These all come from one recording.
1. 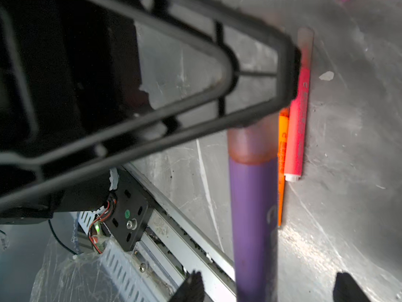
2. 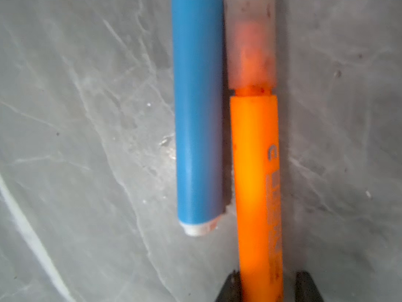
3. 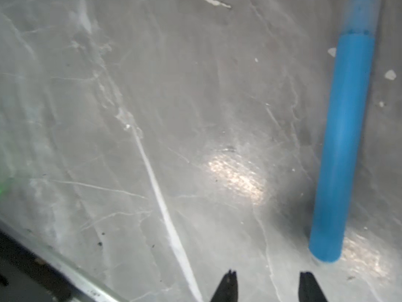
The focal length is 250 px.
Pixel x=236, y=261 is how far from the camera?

13.9 cm

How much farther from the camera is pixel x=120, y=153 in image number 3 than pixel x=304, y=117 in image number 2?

8.1 cm

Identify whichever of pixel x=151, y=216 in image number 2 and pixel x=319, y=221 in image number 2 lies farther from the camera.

Pixel x=151, y=216 in image number 2

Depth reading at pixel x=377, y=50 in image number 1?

17.4 cm

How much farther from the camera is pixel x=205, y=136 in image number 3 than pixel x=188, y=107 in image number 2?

5.8 cm

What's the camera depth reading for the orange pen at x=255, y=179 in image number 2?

7.2 cm

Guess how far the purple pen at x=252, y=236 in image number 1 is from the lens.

7.6 cm

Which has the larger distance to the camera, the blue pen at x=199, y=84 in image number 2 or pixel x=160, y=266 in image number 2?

Pixel x=160, y=266 in image number 2

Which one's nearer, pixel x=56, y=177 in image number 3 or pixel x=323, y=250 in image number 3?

Pixel x=323, y=250 in image number 3

